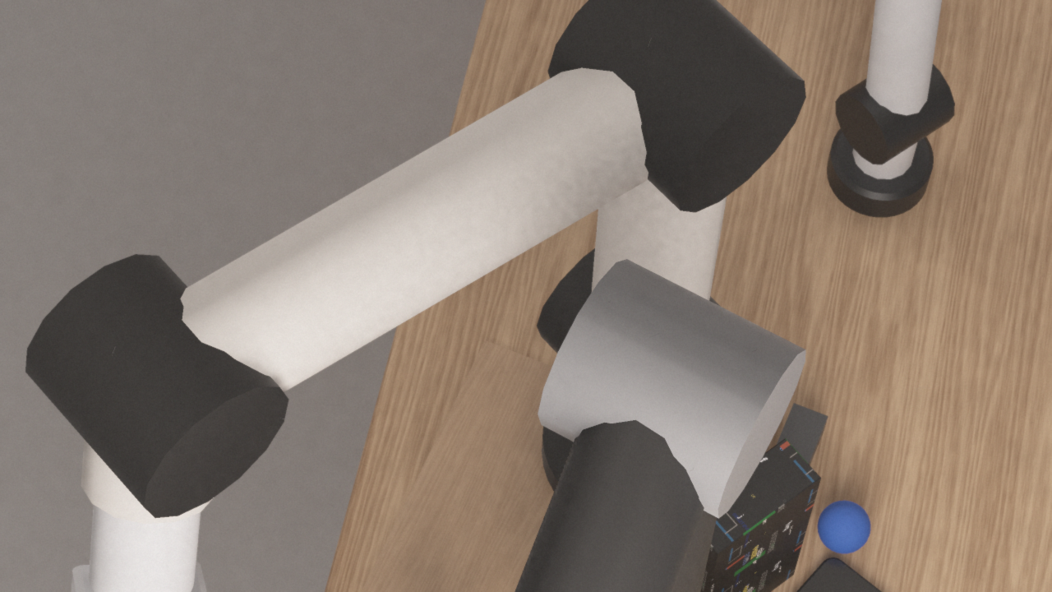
Question: please estimate depth for the ball @ column 844, row 527
Use a full sentence.
Answer: The distance from the camera to the ball @ column 844, row 527 is 1.94 m.

Question: Checking: how far is the box @ column 763, row 525 from my camera right now? Use a full sentence.
Answer: The box @ column 763, row 525 appears at a camera distance of 1.80 m.

Question: Checking: how far is the spot at pixel column 902, row 247 from my camera right now? Use a full sentence.
Answer: The spot at pixel column 902, row 247 sits 2.10 m from the camera.

Question: Is the spot at pixel column 556, row 32 in front of the spot at pixel column 752, row 587, as seen from the camera? (yes/no)
Answer: No.

